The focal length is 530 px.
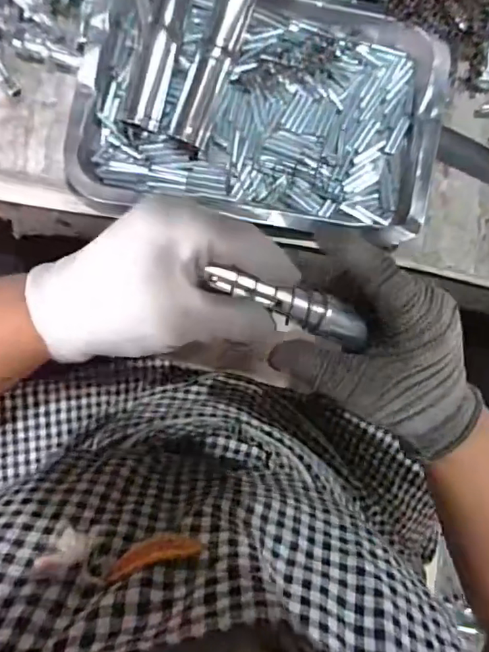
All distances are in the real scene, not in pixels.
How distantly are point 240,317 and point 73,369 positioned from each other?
291mm

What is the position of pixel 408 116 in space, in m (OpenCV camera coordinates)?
(0.126, -0.161, 0.393)

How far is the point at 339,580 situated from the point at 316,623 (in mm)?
33

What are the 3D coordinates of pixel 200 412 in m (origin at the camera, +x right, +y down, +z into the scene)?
(-0.036, 0.072, 0.439)

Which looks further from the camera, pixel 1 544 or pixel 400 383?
pixel 400 383

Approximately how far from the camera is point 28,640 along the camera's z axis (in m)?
0.195

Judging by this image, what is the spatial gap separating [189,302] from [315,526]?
14.3 cm

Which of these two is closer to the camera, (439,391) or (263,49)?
(439,391)

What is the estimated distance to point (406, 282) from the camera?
0.878ft

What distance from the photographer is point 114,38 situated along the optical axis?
38.4 centimetres

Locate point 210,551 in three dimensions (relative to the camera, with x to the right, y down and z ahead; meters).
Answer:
(-0.015, 0.101, 0.239)

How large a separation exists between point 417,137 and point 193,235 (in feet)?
0.693

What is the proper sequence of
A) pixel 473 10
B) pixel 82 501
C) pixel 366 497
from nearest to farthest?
pixel 82 501 → pixel 473 10 → pixel 366 497

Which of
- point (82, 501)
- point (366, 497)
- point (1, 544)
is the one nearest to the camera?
point (1, 544)

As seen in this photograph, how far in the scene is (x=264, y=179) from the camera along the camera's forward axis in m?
0.392

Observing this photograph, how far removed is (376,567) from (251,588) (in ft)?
0.332

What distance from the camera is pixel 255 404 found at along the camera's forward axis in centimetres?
49.5

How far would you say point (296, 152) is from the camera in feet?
1.296

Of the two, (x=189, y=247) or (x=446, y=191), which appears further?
(x=446, y=191)

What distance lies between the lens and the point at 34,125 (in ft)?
1.312

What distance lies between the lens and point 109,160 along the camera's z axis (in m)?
0.387

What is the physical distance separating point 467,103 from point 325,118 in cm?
11.8

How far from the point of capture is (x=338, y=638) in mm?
230
